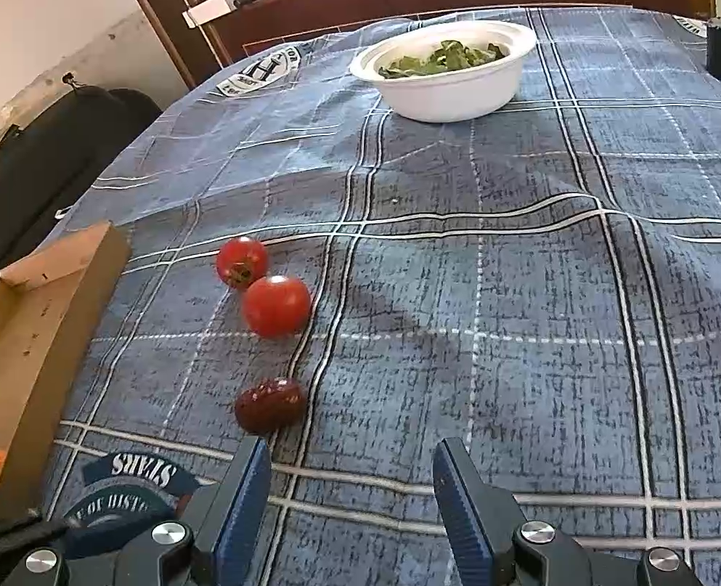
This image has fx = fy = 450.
### What depth would a depth sensor at the camera report for pixel x=208, y=55?
[A] 136cm
[B] 32cm
[C] 84cm
[D] 52cm
A

### Please tell me the depth of pixel x=102, y=520 as seen from the camera.
[A] 36cm
[B] 18cm
[C] 26cm
B

### distance from pixel x=102, y=520 to pixel x=422, y=298?
[A] 20cm
[B] 10cm
A

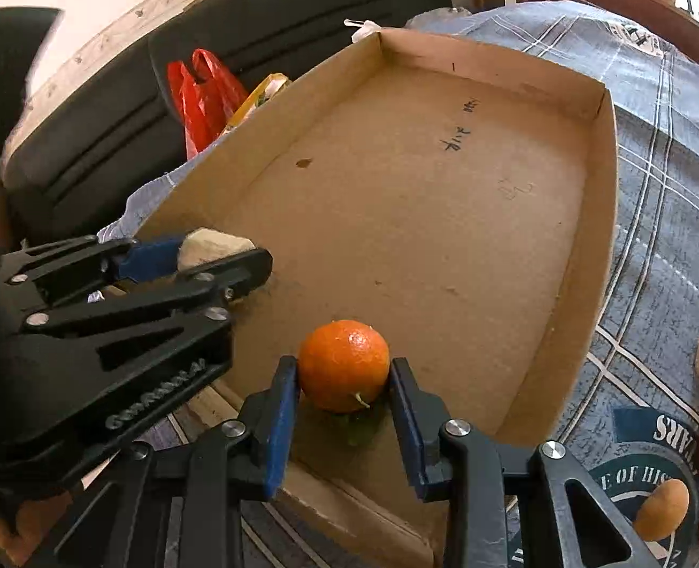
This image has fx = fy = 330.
### What depth would a depth sensor at the camera report for pixel x=442, y=177?
[A] 6cm
[B] 11cm
[C] 18cm
C

### Please tell me the depth of pixel x=365, y=204 as seen from the camera.
[A] 18cm
[B] 33cm
A

### distance from pixel x=555, y=60 to pixel x=381, y=263?
[A] 178cm
[B] 56cm
[C] 31cm
[D] 100cm
C

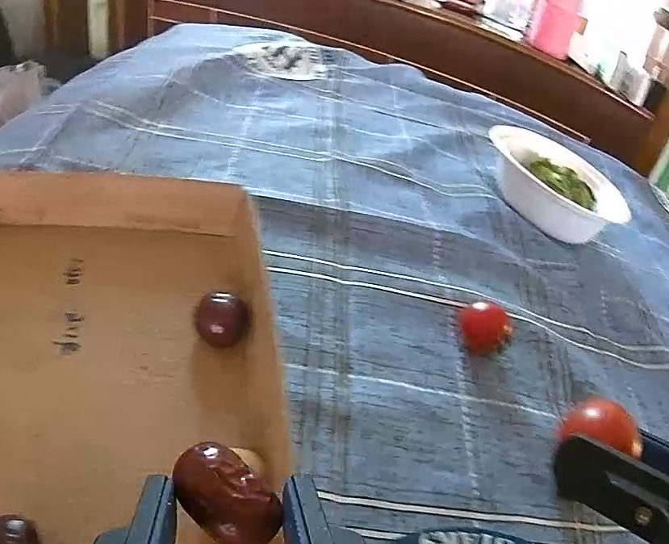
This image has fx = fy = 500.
### What depth would a depth sensor at the camera report for pixel x=102, y=408?
[A] 9cm
[B] 20cm
B

### Please tell me the depth of pixel x=161, y=133 as seen from the camera.
[A] 40cm
[B] 129cm
[C] 72cm
[D] 22cm
A

### distance from pixel x=370, y=347 to pixel x=161, y=133?
[A] 47cm
[B] 86cm
[C] 14cm
[D] 26cm
D

